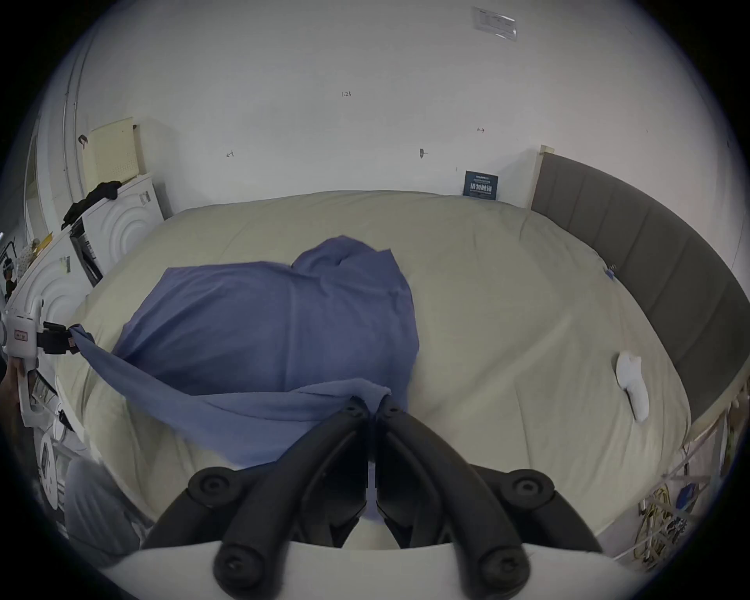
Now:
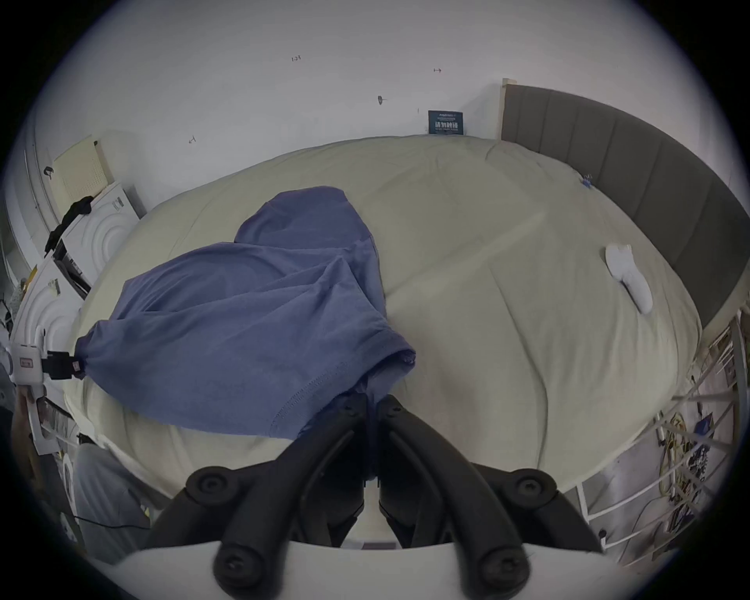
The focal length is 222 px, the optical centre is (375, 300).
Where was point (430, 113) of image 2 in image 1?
[467, 173]
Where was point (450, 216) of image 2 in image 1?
[487, 317]
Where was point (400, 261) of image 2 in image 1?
[440, 367]
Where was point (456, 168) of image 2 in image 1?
[493, 251]
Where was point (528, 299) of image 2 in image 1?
[543, 413]
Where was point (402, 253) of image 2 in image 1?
[441, 358]
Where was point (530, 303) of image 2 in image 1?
[543, 417]
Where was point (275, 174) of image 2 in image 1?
[312, 217]
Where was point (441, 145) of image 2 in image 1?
[477, 214]
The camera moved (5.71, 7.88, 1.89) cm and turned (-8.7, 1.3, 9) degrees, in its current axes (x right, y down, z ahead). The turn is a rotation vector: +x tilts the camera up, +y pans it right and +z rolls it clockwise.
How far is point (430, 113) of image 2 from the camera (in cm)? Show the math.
In image 1: (467, 173)
Lens distortion: too large to triangulate
Estimated depth ≈ 77.7 cm
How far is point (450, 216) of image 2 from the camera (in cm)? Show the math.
In image 1: (487, 317)
Lens distortion: too large to triangulate
Estimated depth ≈ 31.9 cm
